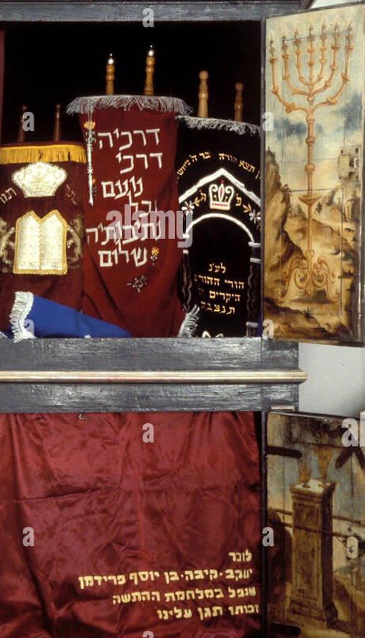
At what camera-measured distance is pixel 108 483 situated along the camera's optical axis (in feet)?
11.2

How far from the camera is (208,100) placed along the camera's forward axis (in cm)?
407

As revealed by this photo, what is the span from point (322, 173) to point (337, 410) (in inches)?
44.3

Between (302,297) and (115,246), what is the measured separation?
0.83 metres

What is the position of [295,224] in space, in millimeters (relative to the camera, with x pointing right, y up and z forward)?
(383, 320, 3260)

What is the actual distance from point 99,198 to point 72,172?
0.15 m

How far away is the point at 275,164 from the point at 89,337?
0.88m

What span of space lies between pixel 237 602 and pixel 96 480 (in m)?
0.65

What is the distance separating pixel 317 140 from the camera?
10.5 ft

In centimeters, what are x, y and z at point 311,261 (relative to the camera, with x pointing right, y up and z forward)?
(43, 19, 323)

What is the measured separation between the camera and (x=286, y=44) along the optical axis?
3.23 meters

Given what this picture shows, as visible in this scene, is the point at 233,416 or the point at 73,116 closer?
the point at 233,416

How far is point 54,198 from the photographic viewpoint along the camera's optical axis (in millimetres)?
3722

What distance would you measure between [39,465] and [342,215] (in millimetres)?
1349

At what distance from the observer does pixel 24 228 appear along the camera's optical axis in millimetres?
3715

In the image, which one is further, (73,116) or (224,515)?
(73,116)

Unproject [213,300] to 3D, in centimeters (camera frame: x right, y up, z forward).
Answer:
(12, 7, 378)

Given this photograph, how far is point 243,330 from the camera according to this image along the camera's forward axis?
3773mm

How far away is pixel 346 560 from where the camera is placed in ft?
10.4

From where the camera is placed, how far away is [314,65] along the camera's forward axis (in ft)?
10.4
